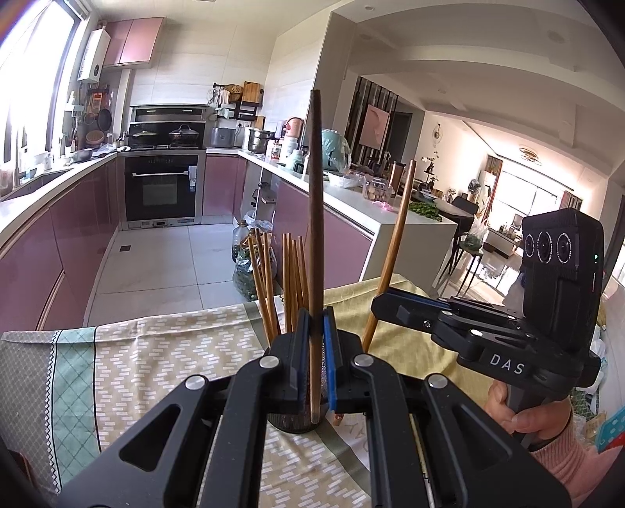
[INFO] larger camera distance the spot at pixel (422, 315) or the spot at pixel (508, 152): the spot at pixel (508, 152)
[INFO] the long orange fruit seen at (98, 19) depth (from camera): can't see any long orange fruit
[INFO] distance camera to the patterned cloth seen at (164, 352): 273 mm
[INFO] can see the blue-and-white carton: no
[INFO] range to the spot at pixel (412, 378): 70 mm
